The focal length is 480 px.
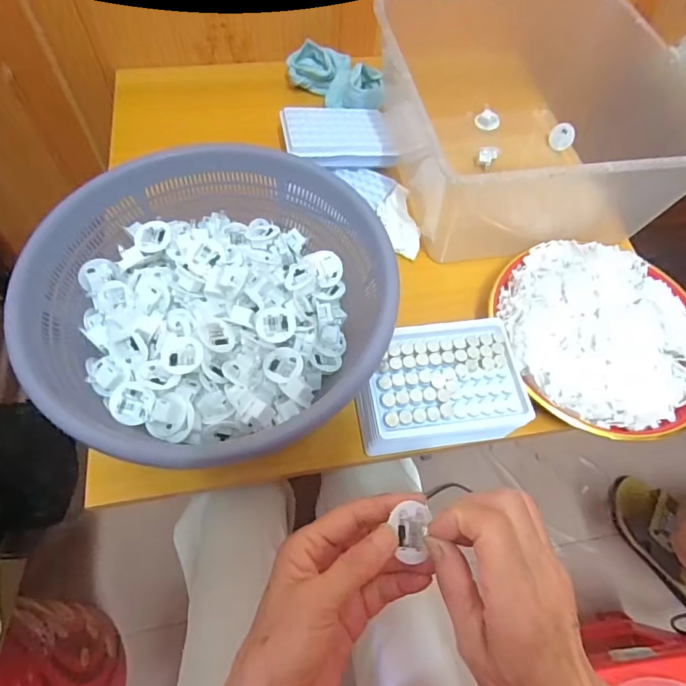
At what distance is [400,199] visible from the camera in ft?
1.750

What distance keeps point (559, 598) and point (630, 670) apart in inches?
18.70

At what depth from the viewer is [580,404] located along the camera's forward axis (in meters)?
0.434

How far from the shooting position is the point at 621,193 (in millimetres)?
538

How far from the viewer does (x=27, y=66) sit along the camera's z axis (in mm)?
646

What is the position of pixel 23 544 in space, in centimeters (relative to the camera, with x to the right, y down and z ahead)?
(-51.0, 32.2, 76.4)

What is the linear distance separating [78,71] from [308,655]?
0.762 metres

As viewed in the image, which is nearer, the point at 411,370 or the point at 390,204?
the point at 411,370

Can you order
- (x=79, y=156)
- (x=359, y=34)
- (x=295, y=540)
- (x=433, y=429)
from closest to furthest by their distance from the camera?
(x=295, y=540) < (x=433, y=429) < (x=359, y=34) < (x=79, y=156)

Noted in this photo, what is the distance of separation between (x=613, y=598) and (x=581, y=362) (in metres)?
0.634

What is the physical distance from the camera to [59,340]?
15.02 inches

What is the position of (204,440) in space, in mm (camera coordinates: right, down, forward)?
(-109, 77, 376)

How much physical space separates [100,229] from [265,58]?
1.383 feet

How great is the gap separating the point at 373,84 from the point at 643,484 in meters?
0.866

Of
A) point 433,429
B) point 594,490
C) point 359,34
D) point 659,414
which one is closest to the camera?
point 433,429

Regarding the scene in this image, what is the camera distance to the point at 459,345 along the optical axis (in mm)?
416

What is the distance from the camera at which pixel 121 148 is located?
2.043ft

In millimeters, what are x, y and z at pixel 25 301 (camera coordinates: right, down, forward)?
(-240, -31, 362)

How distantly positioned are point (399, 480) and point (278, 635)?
10.21 inches

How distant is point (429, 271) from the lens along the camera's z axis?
530 mm

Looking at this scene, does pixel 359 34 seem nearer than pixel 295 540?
No

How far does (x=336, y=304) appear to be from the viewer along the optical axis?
44.8 centimetres

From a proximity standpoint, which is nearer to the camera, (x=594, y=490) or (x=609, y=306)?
(x=609, y=306)
